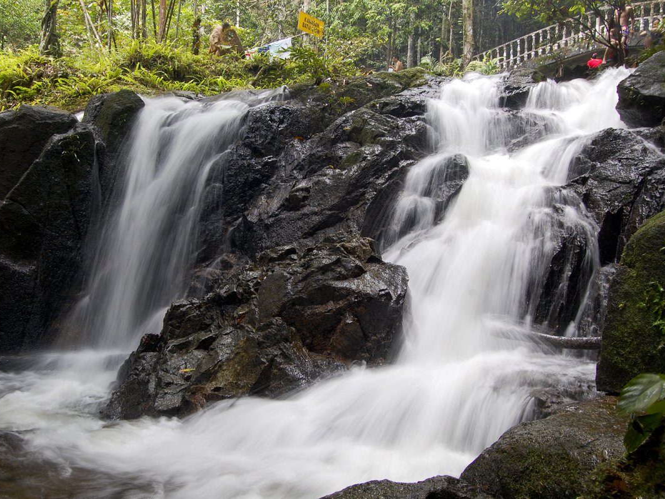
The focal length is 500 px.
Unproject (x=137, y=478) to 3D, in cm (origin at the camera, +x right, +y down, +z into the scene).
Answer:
(-145, 170, 365)

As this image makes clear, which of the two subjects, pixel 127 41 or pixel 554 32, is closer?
pixel 127 41

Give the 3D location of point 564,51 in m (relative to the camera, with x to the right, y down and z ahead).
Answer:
(6.71, -5.73, 14.67)

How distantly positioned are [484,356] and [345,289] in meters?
1.58

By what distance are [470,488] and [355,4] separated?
22.7m

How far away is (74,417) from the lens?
4.90 m

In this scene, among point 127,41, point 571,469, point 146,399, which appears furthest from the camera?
point 127,41

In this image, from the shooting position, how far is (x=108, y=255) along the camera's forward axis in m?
7.65

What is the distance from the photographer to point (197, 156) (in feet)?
27.6

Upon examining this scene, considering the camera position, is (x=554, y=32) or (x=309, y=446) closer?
(x=309, y=446)

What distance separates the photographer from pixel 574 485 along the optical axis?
2.42 m

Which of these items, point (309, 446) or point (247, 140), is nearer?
point (309, 446)

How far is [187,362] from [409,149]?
497 centimetres

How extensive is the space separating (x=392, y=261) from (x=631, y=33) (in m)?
12.7

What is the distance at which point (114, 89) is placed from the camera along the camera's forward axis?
1081cm

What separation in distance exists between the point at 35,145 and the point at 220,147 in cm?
281

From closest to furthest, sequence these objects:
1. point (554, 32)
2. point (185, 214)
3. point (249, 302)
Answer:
point (249, 302), point (185, 214), point (554, 32)

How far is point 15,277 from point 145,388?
331cm

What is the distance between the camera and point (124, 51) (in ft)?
39.8

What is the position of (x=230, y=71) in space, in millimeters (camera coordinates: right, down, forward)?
(-2709, -4703, 13086)

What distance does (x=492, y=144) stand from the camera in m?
9.74

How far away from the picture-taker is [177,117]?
9164mm

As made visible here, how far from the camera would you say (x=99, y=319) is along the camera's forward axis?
23.7 feet
